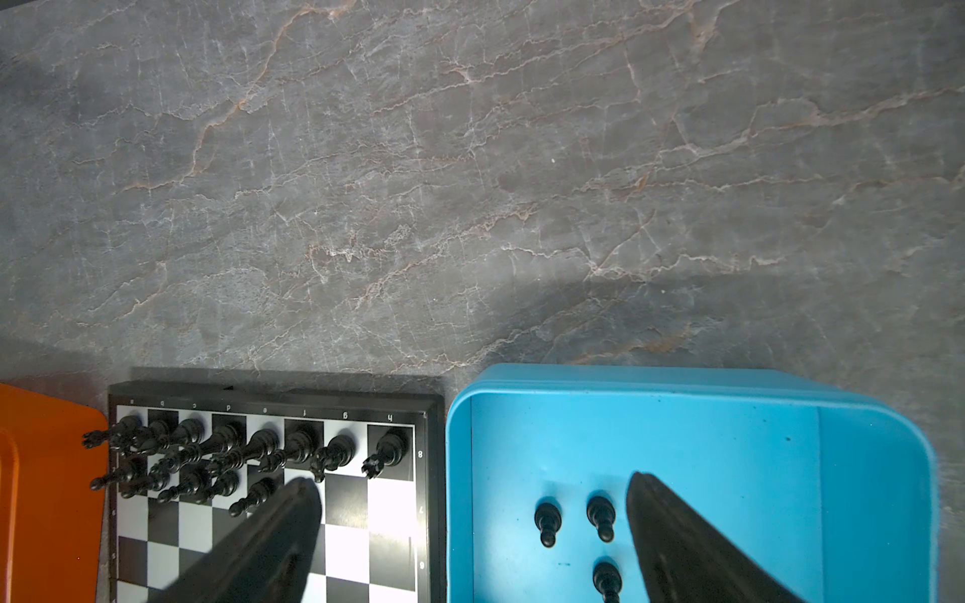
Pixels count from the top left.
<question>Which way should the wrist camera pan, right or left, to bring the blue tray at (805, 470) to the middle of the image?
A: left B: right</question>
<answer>B</answer>
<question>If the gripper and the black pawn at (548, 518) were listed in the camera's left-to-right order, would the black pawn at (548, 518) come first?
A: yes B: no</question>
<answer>B</answer>
